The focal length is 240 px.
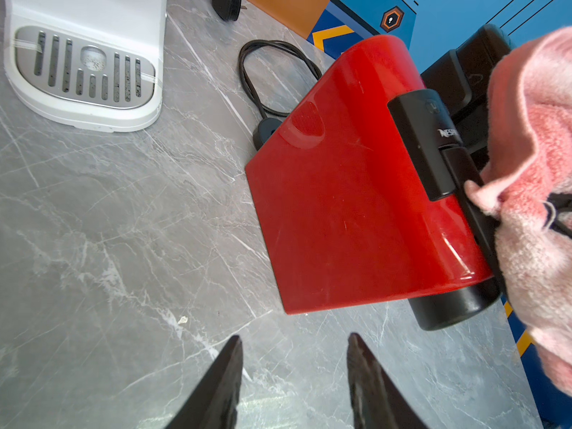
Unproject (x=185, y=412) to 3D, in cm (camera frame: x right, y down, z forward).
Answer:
(-2.6, 4.8, 6.3)

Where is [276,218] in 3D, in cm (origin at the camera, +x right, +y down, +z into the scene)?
(-1.0, 0.5, 27.1)

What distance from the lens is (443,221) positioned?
147 millimetres

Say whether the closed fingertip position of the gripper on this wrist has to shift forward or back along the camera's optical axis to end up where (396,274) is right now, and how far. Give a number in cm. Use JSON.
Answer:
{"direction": "forward", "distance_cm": 6.9}

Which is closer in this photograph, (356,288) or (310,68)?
(356,288)

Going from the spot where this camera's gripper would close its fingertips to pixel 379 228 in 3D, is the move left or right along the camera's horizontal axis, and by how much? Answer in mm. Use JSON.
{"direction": "right", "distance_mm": 64}

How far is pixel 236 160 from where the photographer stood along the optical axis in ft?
1.02

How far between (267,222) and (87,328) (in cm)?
17.5

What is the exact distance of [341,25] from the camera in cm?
50.3

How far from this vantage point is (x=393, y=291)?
0.550ft

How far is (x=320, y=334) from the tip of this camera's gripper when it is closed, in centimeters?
21.3

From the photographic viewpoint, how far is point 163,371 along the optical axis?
20.4 centimetres

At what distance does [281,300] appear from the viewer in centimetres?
27.7

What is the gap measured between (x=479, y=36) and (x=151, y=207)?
1.433 ft

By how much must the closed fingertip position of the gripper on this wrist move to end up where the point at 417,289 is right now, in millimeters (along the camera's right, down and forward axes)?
(82, -3, 59)

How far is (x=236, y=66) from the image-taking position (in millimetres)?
369

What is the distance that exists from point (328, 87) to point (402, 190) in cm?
10.4

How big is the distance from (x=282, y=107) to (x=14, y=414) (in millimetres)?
401

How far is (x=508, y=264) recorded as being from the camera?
0.13 m

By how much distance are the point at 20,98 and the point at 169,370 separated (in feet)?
0.83

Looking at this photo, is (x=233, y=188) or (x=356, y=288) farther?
(x=233, y=188)

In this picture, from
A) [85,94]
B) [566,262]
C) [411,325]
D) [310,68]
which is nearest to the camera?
[566,262]

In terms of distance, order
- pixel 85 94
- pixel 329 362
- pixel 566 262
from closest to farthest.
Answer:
pixel 566 262 → pixel 85 94 → pixel 329 362

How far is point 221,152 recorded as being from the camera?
0.30 meters

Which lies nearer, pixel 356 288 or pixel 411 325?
pixel 356 288

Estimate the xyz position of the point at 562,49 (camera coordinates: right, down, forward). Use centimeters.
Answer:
(14.6, -8.1, 11.8)

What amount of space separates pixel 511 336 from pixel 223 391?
0.73m
